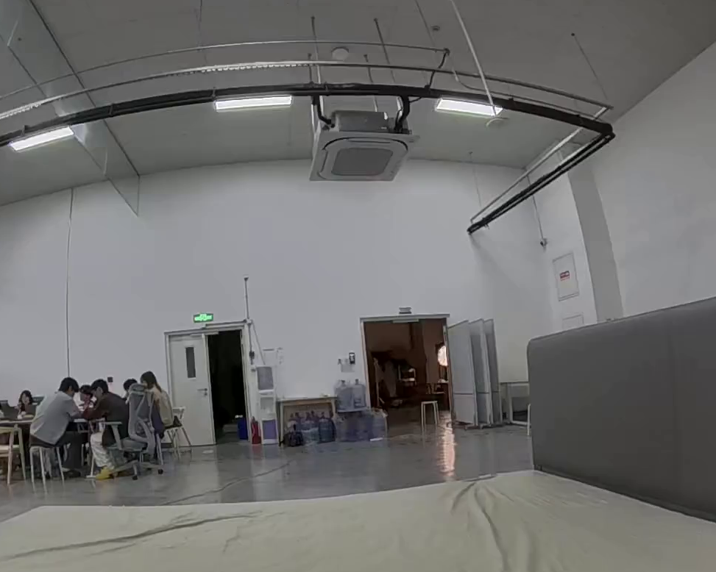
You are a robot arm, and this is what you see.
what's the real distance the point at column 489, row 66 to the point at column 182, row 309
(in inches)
251.6 in
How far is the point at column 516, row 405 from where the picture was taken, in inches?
283.0 in
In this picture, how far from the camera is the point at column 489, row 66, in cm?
571.7 cm
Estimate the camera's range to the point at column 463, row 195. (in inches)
338.3 in
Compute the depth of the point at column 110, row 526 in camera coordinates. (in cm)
92.9 cm
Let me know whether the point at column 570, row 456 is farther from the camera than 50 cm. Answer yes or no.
yes
